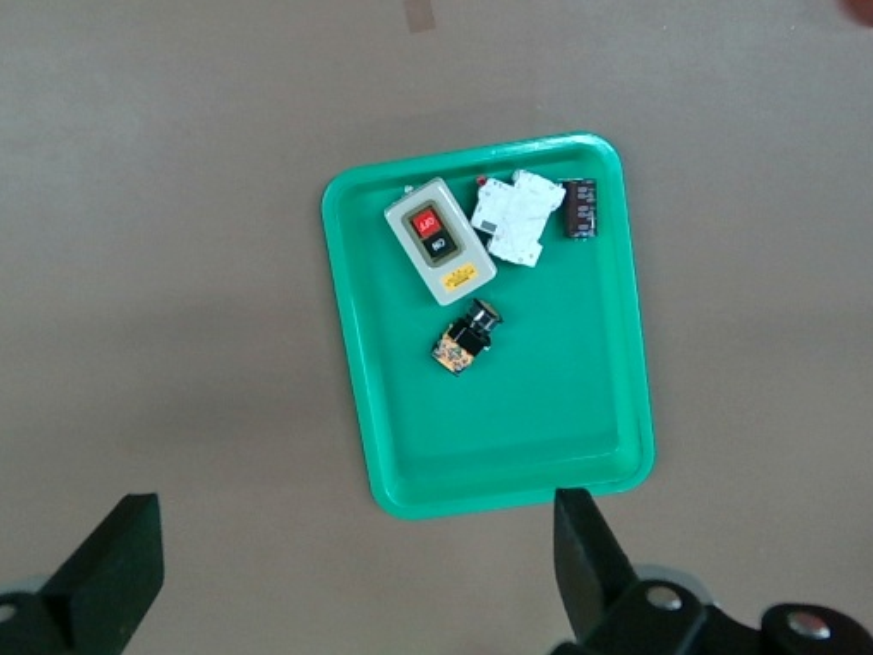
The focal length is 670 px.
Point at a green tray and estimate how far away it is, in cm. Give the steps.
Pixel: (547, 412)
Edges: (466, 150), (517, 505)
Apparent size = √((517 - 466)² + (505 - 150)²) = 359 px
True size ≈ 33.1 cm
Distance = focal length · true size / apparent size = 670 · 33.1 / 359 = 61.8 cm
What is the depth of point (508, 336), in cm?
62.1
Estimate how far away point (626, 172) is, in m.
0.597
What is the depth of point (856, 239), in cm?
59.8
